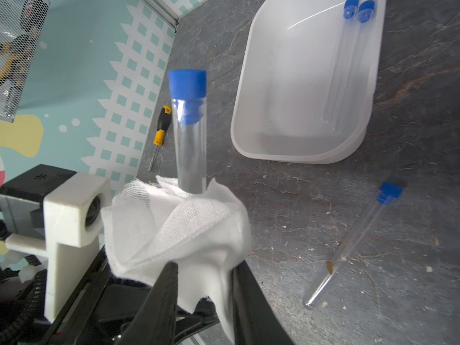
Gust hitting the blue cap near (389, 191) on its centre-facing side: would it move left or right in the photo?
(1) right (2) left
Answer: 1
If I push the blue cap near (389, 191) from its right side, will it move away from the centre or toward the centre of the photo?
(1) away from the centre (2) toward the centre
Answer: 2
